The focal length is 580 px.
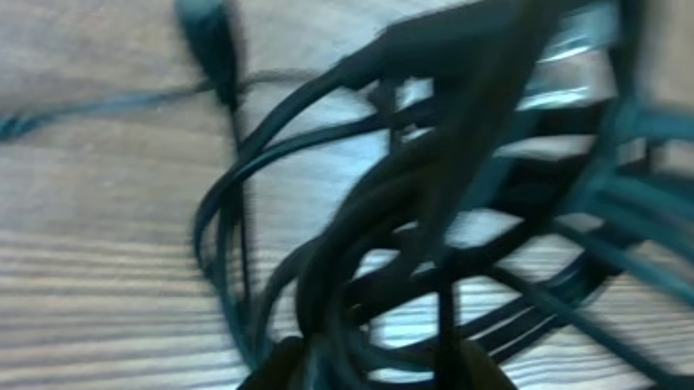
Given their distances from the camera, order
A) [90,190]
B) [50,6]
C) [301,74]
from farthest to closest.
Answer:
[301,74] → [90,190] → [50,6]

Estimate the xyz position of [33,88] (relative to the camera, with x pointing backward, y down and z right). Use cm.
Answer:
(-19.9, -3.6, -10.5)

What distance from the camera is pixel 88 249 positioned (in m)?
0.225

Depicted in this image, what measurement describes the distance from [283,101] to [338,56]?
0.108 ft

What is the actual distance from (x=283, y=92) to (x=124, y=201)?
0.076m

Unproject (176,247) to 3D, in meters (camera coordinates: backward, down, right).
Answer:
(-0.242, 0.021, -0.069)

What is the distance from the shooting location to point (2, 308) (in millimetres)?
216

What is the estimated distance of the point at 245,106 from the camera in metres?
0.238

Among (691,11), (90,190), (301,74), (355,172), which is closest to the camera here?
(90,190)

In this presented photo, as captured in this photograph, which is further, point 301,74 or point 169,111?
point 301,74

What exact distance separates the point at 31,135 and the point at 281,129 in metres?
0.092

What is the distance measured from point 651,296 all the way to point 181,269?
391mm

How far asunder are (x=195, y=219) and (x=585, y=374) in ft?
1.126

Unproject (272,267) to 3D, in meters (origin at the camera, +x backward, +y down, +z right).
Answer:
(-0.269, 0.032, -0.033)

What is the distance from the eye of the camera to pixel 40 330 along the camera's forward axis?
0.225 m

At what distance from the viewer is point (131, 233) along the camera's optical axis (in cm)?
23.1

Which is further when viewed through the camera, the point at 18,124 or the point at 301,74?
the point at 301,74

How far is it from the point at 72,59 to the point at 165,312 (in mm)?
107

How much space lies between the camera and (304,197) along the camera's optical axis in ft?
0.871

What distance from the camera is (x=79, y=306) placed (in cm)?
23.0

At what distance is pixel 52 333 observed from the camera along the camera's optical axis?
0.749 ft

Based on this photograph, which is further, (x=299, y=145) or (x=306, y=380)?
(x=299, y=145)

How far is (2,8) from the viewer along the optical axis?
18.8cm
